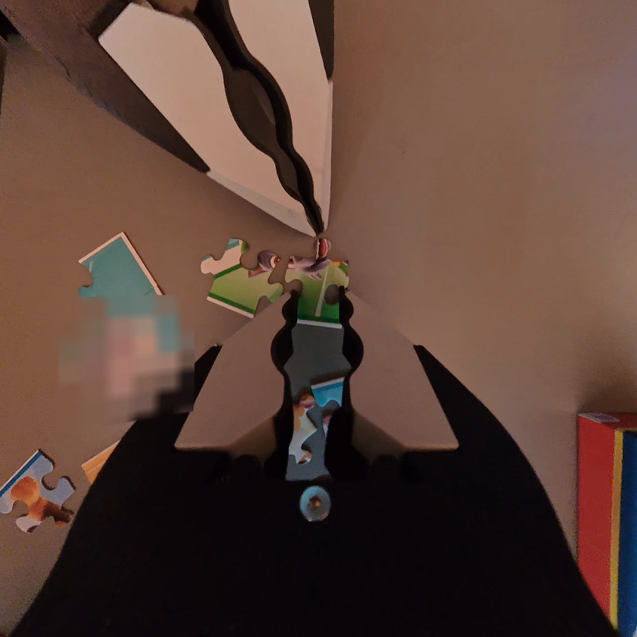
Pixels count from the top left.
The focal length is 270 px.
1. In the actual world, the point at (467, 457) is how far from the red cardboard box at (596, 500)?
5.8 inches
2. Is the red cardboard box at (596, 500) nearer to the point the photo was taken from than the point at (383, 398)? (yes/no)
No
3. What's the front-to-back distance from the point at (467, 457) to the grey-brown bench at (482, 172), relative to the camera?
3.6 inches
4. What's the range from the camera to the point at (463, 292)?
6.0 inches
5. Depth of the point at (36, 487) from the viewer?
6.4 inches
